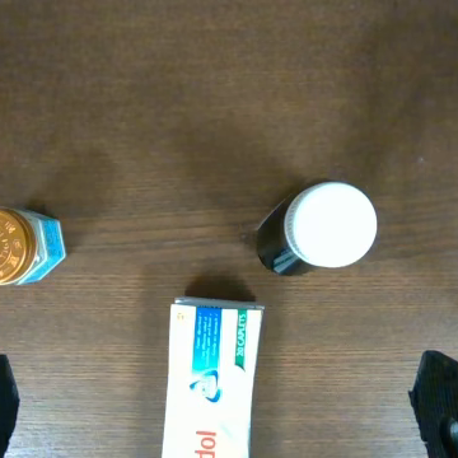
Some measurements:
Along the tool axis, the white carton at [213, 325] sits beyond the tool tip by 10.7 centimeters.
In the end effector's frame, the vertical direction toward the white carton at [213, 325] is down.
